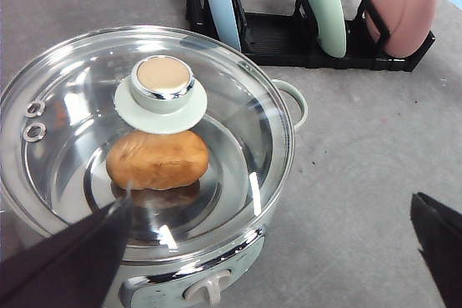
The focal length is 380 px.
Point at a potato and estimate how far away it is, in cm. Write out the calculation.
Position in the image: (158, 162)
Opposite edges: (107, 159), (208, 161)
Span in the image = sqrt((208 - 107)^2 + (161 - 159)^2) = 101 px
Real span ≈ 9.2 cm
Depth = focal length * real span / span in the image = 380 * 9.2 / 101 = 34.6 cm
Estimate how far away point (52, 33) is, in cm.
54.4
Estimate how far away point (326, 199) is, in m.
0.484
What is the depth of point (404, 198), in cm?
51.6
